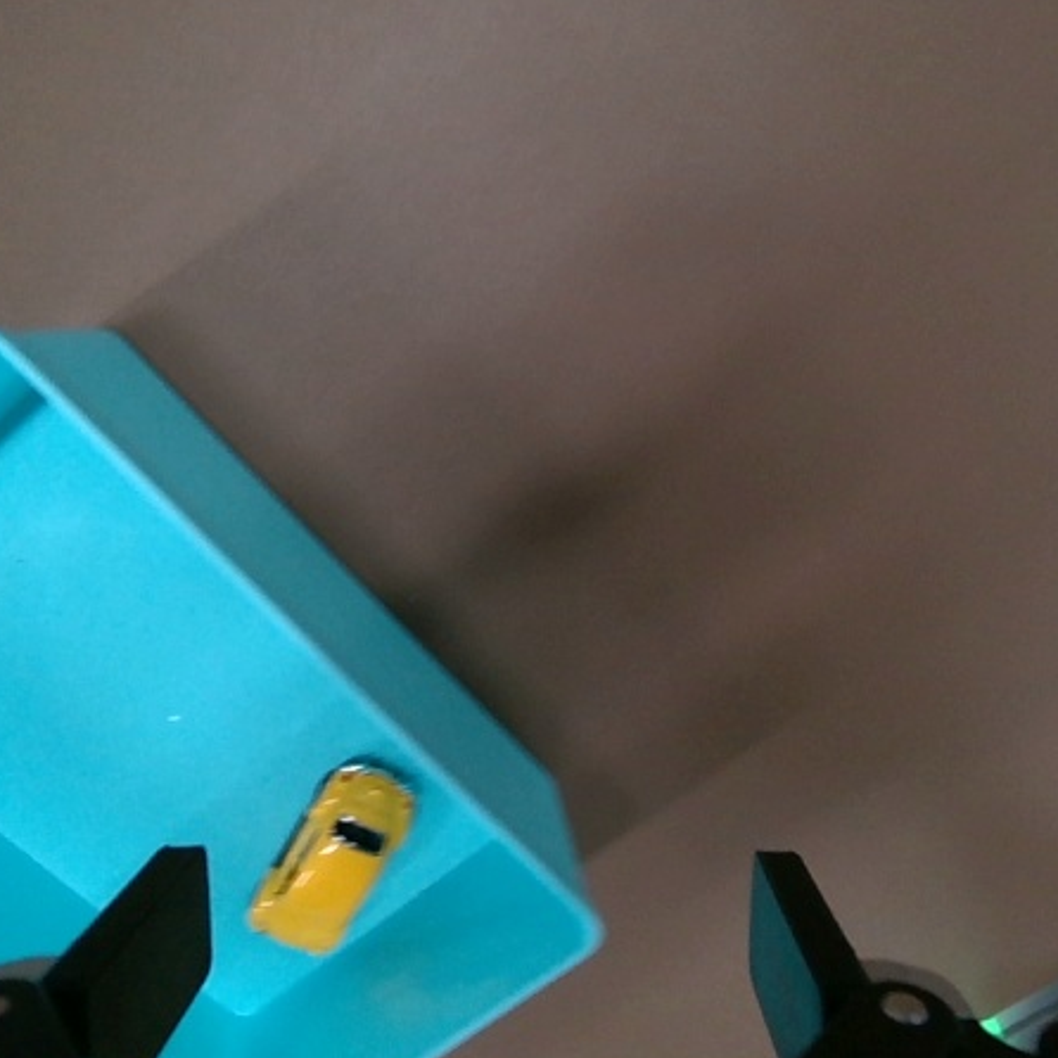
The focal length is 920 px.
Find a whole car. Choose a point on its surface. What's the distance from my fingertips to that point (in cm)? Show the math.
Where the fingertips would meet: pixel (485, 867), depth ~ 16.4 cm
Whole car: pixel (333, 855), depth ~ 42.4 cm
Forward = object depth - fingertip depth = 42.4 - 16.4 = 26.0 cm
Right of the fingertips ~ -8.7 cm
Down from the fingertips ~ 9.3 cm
Straight-line distance = sqrt(forward**2 + right**2 + down**2) = sqrt(26.0**2 + (-8.7)**2 + 9.3**2) = 29.0 cm
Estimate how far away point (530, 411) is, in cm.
39.7
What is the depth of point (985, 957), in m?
0.512
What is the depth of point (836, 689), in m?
0.451
